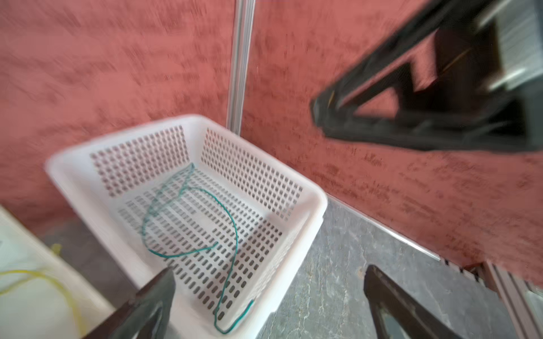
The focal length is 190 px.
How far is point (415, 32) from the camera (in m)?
0.08
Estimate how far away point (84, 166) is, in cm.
28.7
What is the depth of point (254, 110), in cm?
58.2
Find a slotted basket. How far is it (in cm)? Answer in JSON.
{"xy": [110, 174], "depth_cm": 32.3}
